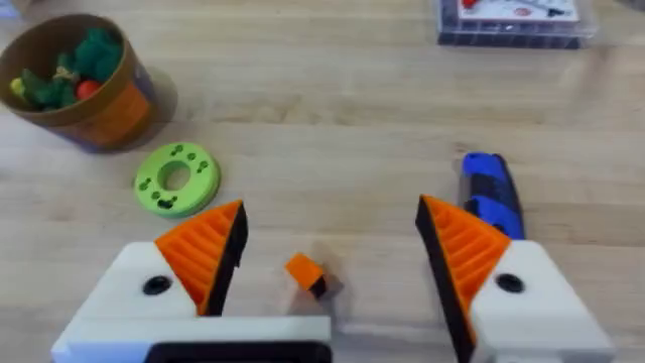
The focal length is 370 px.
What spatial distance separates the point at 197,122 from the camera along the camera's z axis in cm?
46.2

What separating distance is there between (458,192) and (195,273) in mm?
339

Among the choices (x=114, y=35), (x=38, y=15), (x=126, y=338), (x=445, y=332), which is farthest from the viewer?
(x=38, y=15)

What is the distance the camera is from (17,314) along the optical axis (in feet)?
1.235

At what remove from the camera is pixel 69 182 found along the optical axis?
43.6 cm

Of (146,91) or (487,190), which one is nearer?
(487,190)

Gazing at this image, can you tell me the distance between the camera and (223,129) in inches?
17.96

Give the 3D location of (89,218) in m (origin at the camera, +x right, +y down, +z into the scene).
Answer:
(-0.268, 0.047, 0.415)

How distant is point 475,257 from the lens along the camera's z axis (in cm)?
13.3

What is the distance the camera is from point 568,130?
43.2cm

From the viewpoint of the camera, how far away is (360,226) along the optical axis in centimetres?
39.7

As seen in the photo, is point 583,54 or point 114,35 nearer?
point 114,35

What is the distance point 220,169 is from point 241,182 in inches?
1.22

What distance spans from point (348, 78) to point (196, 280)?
1.306 ft

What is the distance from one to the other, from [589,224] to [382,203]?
0.707ft

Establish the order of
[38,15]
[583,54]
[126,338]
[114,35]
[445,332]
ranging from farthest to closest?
[38,15] → [583,54] → [114,35] → [445,332] → [126,338]

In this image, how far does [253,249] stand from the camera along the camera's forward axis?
0.392m

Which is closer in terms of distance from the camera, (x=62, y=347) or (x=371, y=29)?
(x=62, y=347)

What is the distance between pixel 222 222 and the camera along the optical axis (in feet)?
0.508

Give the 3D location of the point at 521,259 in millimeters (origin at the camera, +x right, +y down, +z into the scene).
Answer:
(67, 29, 127)

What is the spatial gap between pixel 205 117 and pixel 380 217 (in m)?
0.251

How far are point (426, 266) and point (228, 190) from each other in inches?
9.16

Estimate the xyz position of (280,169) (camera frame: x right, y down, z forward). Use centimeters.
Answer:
(-5.4, -0.8, 42.9)
